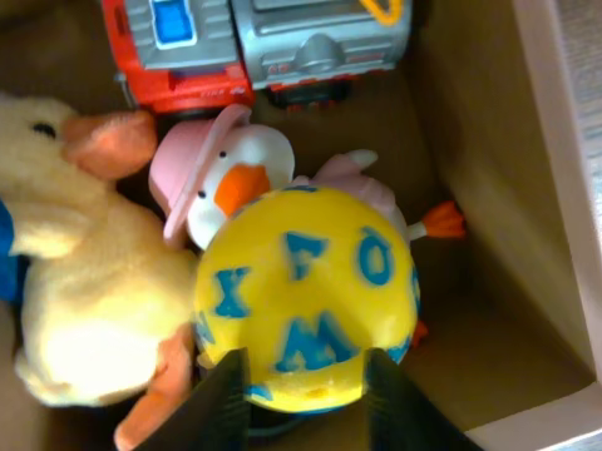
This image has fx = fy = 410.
Is the yellow ball positioned less than 3.3 cm from the arm's fingertips? Reply YES or NO.
Answer:
YES.
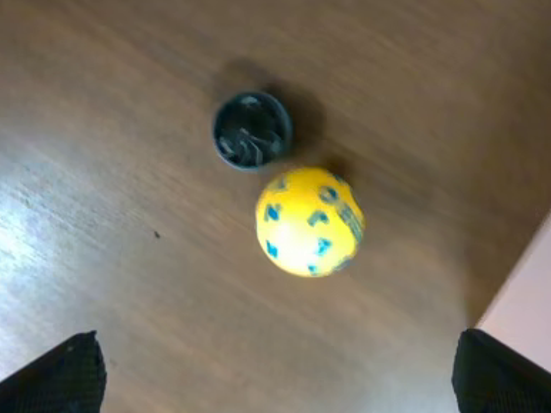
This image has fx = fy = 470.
Is the yellow ball positioned less than 8 cm from the arm's fingertips? Reply YES or NO.
Answer:
NO.
